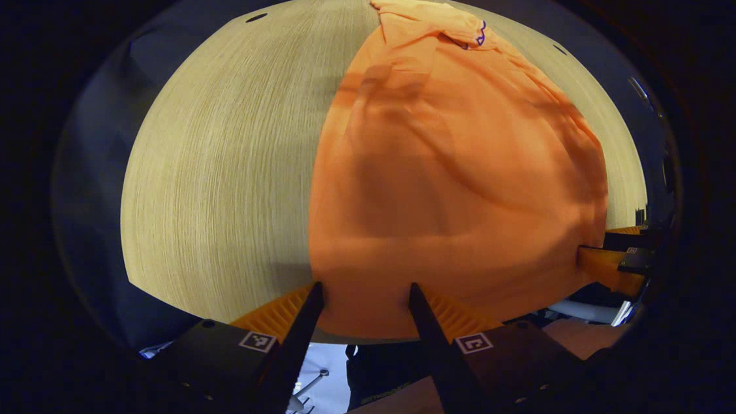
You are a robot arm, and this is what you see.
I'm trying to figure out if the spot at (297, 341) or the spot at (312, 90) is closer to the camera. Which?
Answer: The spot at (297, 341).
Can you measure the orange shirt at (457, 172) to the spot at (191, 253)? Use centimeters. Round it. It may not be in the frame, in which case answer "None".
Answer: 25 cm.
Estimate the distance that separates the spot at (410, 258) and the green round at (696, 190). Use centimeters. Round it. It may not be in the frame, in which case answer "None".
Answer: None
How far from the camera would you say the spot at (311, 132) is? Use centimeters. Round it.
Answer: 16 cm.
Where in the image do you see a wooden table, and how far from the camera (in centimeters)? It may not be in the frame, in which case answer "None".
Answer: (222, 172), 15 cm
